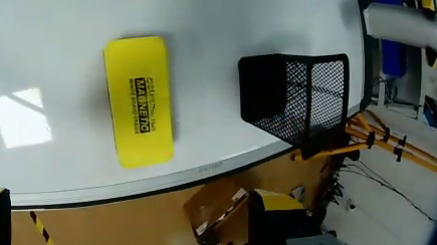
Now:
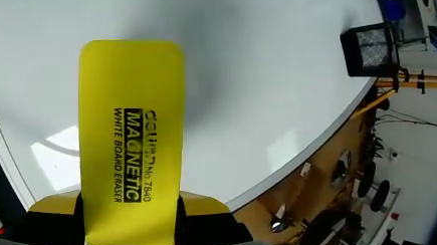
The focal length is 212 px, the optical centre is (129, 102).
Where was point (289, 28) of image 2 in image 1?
[102, 33]
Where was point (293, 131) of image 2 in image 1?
[81, 159]
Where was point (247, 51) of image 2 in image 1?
[20, 57]
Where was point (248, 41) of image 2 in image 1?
[24, 46]
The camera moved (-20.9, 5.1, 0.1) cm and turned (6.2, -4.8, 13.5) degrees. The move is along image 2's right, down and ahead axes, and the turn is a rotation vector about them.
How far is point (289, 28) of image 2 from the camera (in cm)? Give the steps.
Match in image 1: (102, 33)
Lens distortion: too large to triangulate
Depth ~ 18.7 cm
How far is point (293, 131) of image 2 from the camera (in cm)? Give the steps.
Match in image 1: (81, 159)
Lens distortion: too large to triangulate
Depth ~ 19.5 cm
